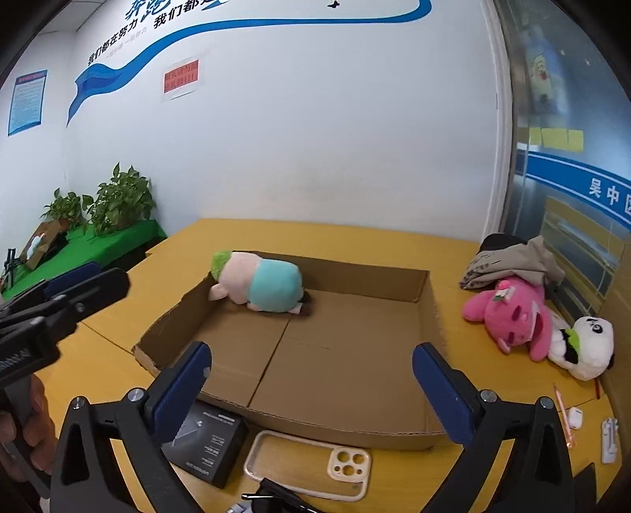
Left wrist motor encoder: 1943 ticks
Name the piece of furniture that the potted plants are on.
A green-covered table
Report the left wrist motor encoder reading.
The left wrist motor encoder reads 1943 ticks.
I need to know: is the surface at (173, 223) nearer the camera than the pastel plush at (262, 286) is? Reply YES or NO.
NO
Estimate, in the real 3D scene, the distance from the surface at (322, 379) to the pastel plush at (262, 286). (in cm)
20 centimetres
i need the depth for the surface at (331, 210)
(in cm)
94 centimetres
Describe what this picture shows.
Robot gripper arms reach over a yellow table holding a shallow cardboard box, some plush toys, a phone case and other small items, with potted plants and a white wall behind.
